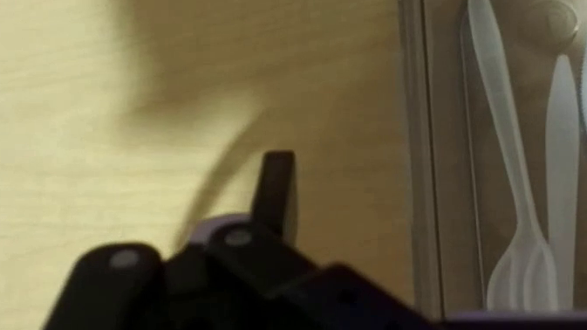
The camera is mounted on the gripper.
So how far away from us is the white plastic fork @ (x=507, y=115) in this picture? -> 22.8 cm
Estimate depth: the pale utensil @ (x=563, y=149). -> 21.5 cm
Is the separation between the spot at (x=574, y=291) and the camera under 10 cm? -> nope
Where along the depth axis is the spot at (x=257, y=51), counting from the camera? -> 29.5 cm
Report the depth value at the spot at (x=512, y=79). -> 22.9 cm
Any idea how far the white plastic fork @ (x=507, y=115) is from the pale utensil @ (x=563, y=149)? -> 2.4 cm
